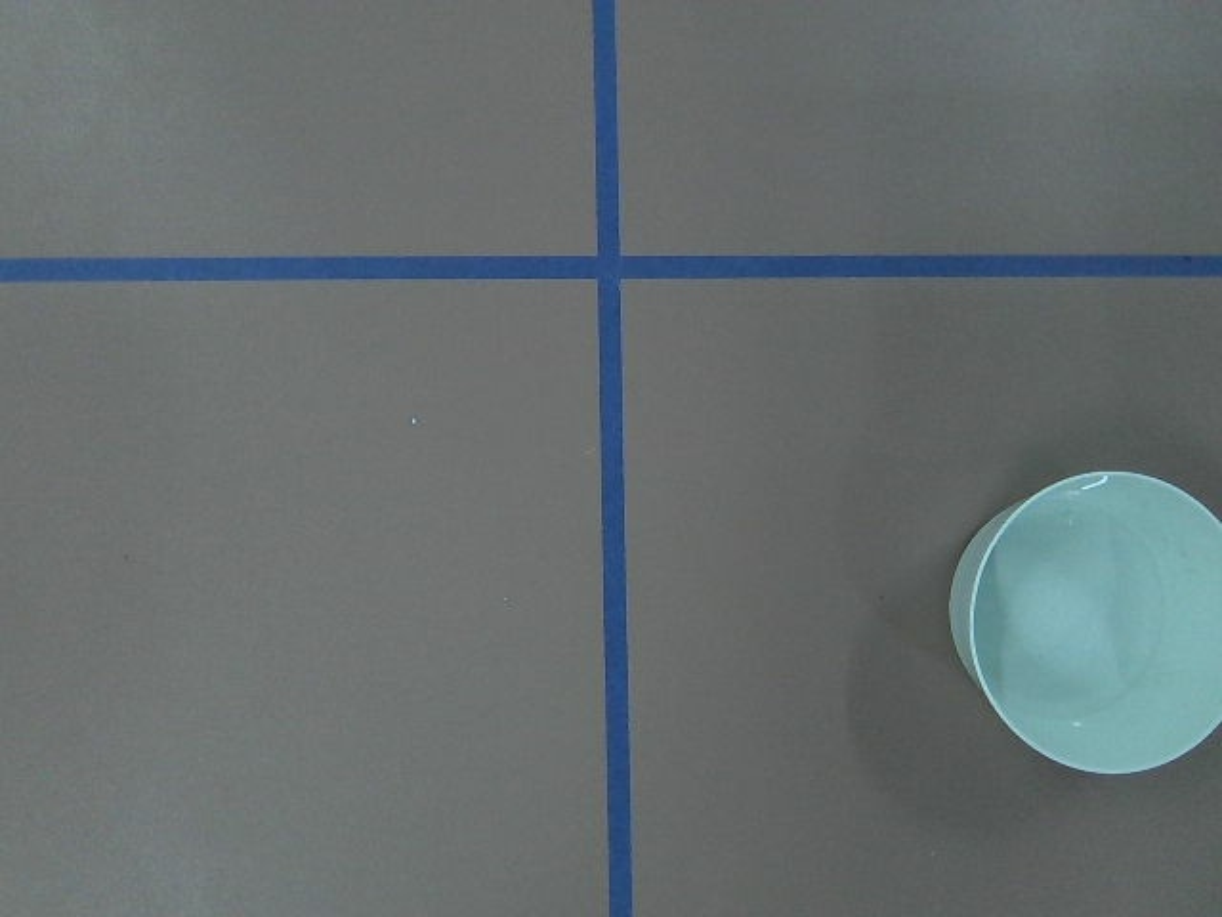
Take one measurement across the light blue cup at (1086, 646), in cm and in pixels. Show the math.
Actual span ≈ 12.3 cm
Edges: (1086, 474), (1086, 770)
Span in the image = 770 - 474 = 296 px
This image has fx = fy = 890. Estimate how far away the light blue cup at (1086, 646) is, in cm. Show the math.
Distance = focal length · actual span / span in the image = 890 · 12.3 / 296 = 37.0 cm
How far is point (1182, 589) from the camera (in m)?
0.40
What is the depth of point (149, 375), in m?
0.39
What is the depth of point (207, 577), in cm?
38.6
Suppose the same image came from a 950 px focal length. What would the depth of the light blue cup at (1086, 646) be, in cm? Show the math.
Distance = focal length · actual span / span in the image = 950 · 12.3 / 296 = 39.5 cm
